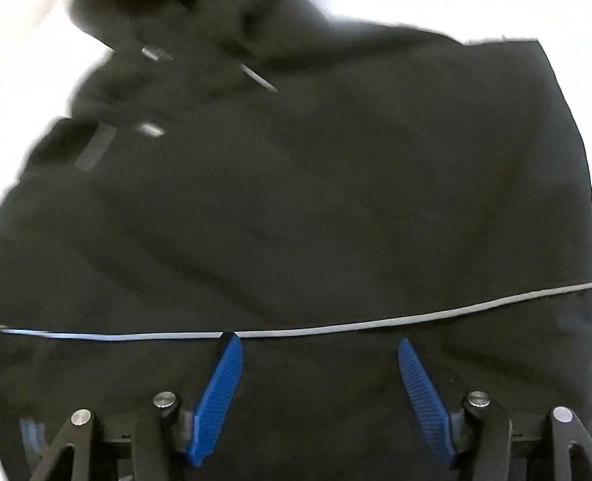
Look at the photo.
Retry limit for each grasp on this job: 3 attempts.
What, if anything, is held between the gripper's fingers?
Nothing appears to be gripped between the fingers.

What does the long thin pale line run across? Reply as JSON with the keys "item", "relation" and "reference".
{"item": "thin pale line", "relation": "on", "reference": "dark cloth"}

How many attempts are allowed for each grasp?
3 attempts

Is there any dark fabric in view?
Yes, there is.

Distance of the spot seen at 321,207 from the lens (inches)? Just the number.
5.3

